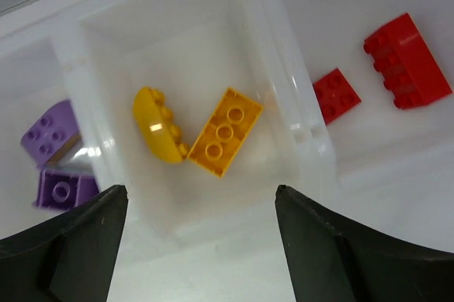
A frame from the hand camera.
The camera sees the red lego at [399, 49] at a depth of 21 centimetres.
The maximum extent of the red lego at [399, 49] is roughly 6 centimetres.
